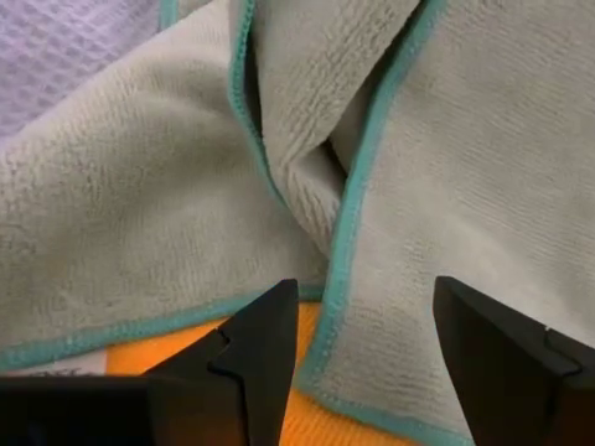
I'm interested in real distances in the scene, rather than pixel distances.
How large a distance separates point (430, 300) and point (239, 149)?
0.298 ft

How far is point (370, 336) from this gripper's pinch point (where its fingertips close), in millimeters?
17

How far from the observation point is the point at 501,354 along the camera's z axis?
0.070m

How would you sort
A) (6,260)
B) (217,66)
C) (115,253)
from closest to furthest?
(6,260) < (115,253) < (217,66)

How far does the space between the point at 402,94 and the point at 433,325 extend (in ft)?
0.246

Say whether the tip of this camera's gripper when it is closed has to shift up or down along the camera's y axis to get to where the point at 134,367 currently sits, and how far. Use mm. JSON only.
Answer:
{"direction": "down", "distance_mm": 25}

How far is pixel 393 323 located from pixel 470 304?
0.037 m

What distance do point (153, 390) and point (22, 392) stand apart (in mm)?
11

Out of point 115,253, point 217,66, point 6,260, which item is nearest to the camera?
point 6,260

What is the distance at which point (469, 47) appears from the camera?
0.428ft

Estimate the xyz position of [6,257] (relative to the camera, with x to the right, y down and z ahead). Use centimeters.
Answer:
(-7.6, 0.9, 11.0)

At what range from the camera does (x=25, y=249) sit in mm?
112

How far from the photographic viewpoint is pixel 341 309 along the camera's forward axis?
11.6 cm

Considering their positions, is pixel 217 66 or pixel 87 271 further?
pixel 217 66

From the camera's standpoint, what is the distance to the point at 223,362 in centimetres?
6.3

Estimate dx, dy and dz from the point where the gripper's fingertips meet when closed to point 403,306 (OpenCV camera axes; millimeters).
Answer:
(14, 6, 12)

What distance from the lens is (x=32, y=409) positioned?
0.122ft

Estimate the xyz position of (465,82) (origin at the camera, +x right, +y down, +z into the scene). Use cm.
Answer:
(5.8, -4.8, 13.4)

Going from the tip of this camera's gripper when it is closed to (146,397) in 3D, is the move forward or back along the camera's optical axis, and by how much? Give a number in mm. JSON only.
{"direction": "back", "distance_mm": 72}

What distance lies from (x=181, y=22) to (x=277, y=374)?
173mm

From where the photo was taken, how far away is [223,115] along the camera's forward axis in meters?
0.158

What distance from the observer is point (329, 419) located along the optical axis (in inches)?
4.58

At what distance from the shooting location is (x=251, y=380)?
0.064 m

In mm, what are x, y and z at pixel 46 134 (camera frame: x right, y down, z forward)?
(-74, -26, 124)

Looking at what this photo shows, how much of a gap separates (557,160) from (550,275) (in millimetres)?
44

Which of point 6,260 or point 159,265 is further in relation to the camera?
point 159,265

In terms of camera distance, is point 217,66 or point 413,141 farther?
point 217,66
